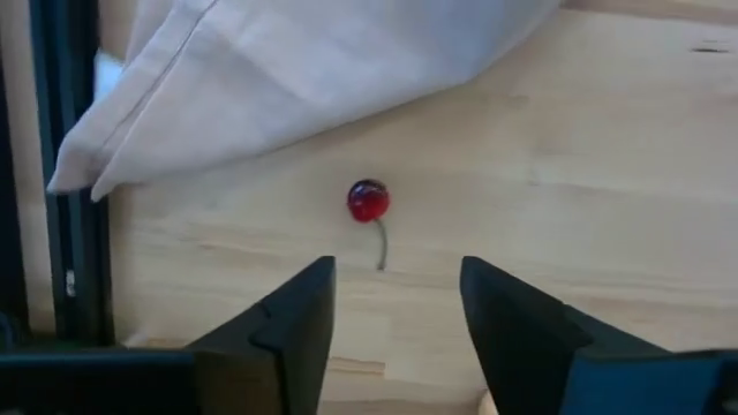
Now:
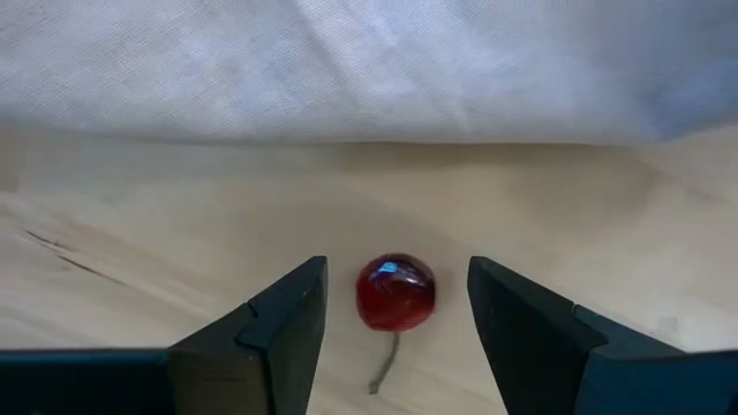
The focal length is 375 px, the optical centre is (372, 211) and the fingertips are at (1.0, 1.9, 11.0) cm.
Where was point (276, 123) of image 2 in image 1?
[278, 135]
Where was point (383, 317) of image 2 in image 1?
[365, 213]
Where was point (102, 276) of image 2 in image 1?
[227, 249]
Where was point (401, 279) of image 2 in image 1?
[368, 191]
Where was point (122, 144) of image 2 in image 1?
[212, 173]
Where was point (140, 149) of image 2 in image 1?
[221, 172]
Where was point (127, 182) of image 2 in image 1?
[221, 192]
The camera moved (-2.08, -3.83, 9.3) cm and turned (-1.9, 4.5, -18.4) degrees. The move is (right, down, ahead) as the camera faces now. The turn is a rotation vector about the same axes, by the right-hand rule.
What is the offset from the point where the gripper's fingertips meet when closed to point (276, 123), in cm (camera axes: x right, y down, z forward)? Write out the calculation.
Match in image 1: (278, 135)
Lens distortion: small
With the camera's turn undone = (278, 135) rotated by (1.9, -4.5, 18.4) degrees = (278, 89)
Shift in y = 89 - 123 = -34 px
Pixels from centre = 89 - 211 = -122 px
Depth = (focal length * move down - pixels from centre * move ahead) / shift = (375 * (-3.83) - (-122) * 9.3) / (-34) = (-1436.25 - (-1134.6)) / (-34) = -301.65 / (-34) = 8.9 cm
Right of the camera = (x - centre x) * depth / focal length = (276 - 372) * 8.9 / 375 = -2.3 cm
Down from the camera = (y - centre y) * depth / focal length = (123 - 211) * 8.9 / 375 = -2.1 cm
From the fingertips = (right, down, depth) - fingertips = (-2.3, -2.1, 8.9) - (1.0, 1.9, 11.0) = (-3.3, -4.0, -2.1) cm
Between the fingers? no
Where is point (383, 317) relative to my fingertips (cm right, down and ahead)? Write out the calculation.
Match in image 1: (365, 213)
Lens distortion: small
With the camera's turn undone = (365, 213) rotated by (1.9, -4.5, 18.4) degrees = (338, 194)
Shift in y = 194 - 317 = -123 px
Pixels from centre = 194 - 211 = -17 px
Depth = (focal length * move down - pixels from centre * move ahead) / shift = (375 * (-3.83) - (-17) * 9.3) / (-123) = (-1436.25 - (-158.1)) / (-123) = -1278.15 / (-123) = 10.4 cm
Right of the camera = (x - centre x) * depth / focal length = (383 - 372) * 10.4 / 375 = 0.3 cm
Down from the camera = (y - centre y) * depth / focal length = (317 - 211) * 10.4 / 375 = 2.9 cm
From the fingertips = (right, down, depth) - fingertips = (0.3, 2.9, 10.4) - (1.0, 1.9, 11.0) = (-0.7, 1.0, -0.6) cm
Between the fingers? yes
